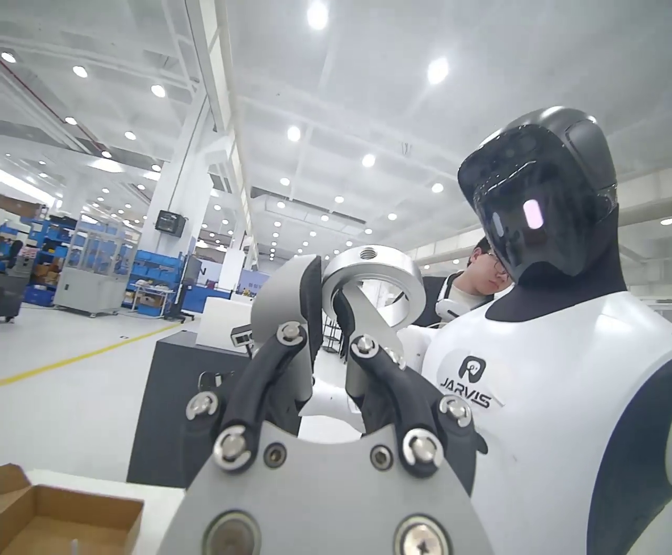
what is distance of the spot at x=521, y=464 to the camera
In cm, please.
That's 22.1 centimeters.

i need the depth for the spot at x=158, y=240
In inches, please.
Around 252.8 inches.

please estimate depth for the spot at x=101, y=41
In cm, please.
That's 436.3 centimeters.

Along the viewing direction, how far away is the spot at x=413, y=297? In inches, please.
Roughly 4.7 inches from the viewpoint.

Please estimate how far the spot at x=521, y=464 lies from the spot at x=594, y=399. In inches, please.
approx 3.5 inches

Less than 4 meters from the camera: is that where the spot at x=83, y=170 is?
nope

